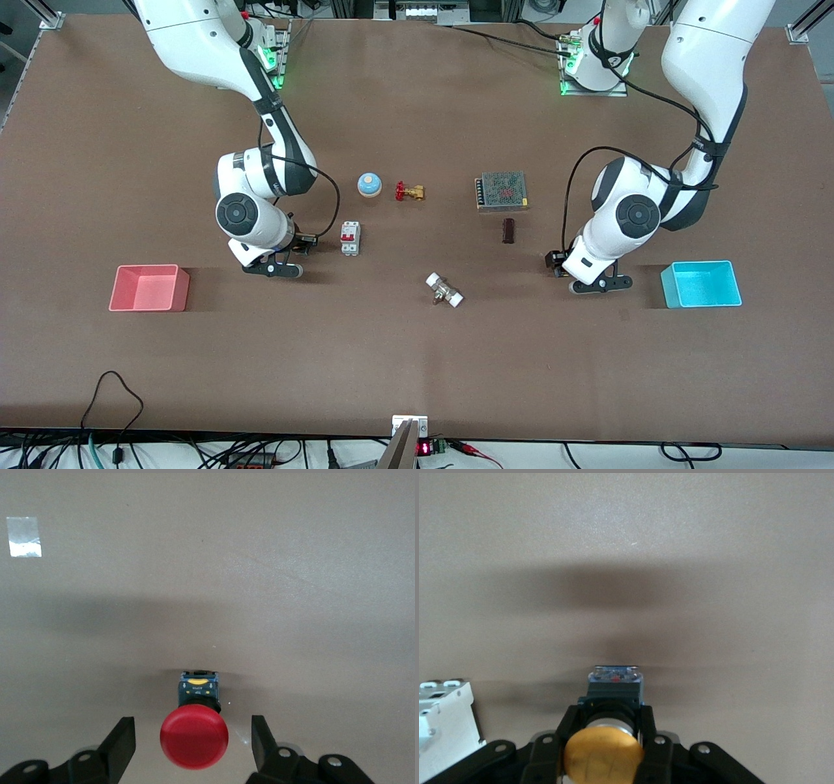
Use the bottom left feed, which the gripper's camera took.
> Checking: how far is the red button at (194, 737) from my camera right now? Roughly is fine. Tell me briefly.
The red button at (194, 737) lies at roughly 140 mm from the camera.
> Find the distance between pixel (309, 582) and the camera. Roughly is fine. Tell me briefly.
Measured from the camera, pixel (309, 582) is 199 mm away.
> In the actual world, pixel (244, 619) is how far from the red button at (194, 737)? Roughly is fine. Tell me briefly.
Taking depth into account, pixel (244, 619) and the red button at (194, 737) are 101 mm apart.
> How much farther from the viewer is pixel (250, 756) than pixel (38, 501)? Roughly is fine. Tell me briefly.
Subtracting the depth of pixel (38, 501) from that of pixel (250, 756) gives 33 mm.
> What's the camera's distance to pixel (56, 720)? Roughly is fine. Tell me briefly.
In this image, the depth of pixel (56, 720) is roughly 218 mm.
